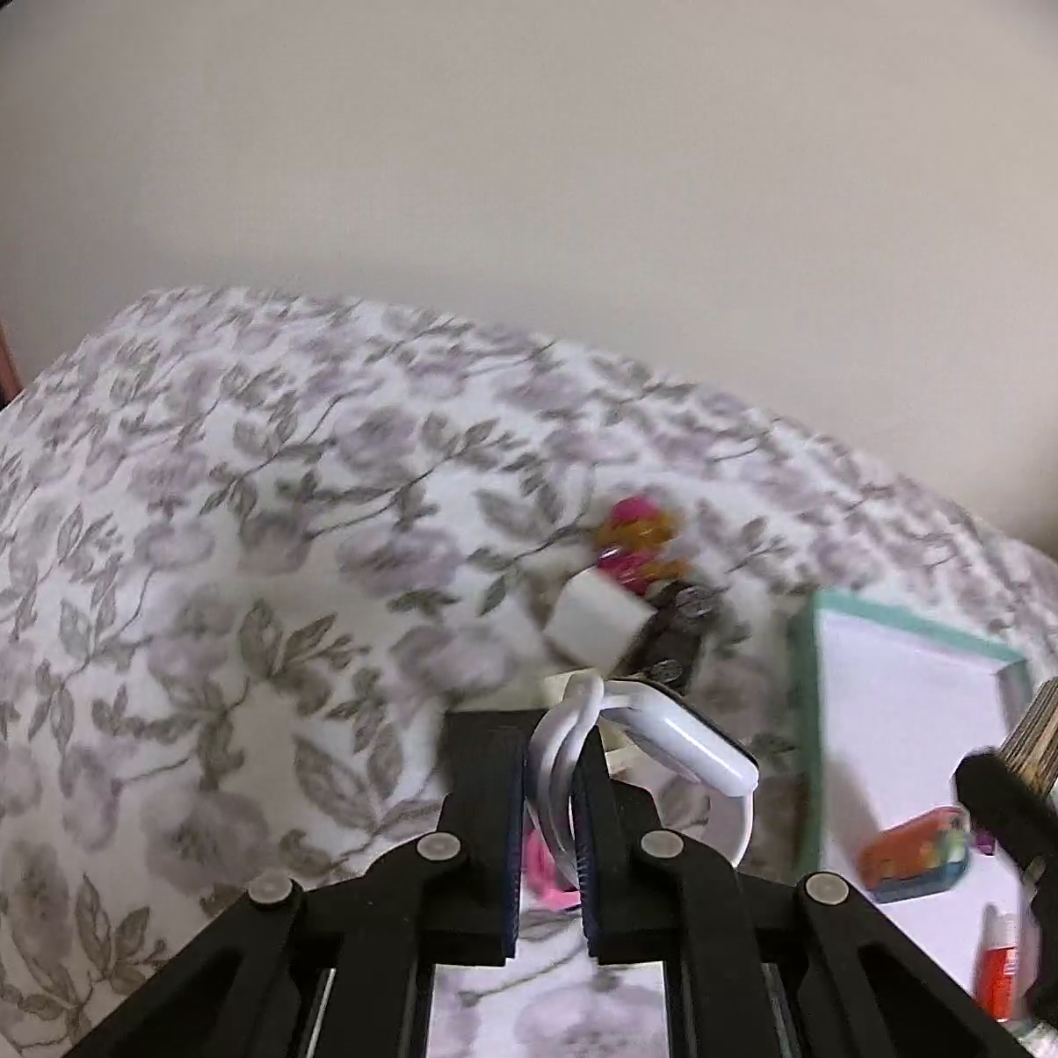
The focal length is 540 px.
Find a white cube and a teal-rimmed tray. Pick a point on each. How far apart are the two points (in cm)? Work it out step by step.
White cube: pixel (590, 624), depth ~ 27.0 cm
Teal-rimmed tray: pixel (805, 703), depth ~ 27.9 cm
Offset across the image ~ 13.5 cm
Depth offset = 27.9 - 27.0 = 0.9 cm
Distance = sqrt(offset across the image**2 + depth offset**2) = sqrt(13.5**2 + 0.9**2) = 13.5 cm
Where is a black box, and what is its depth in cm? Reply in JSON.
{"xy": [471, 729], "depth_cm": 23.5}
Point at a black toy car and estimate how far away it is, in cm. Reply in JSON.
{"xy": [673, 633], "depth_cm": 28.0}
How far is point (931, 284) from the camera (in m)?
0.31
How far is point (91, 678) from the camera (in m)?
0.24
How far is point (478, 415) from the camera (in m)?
0.39
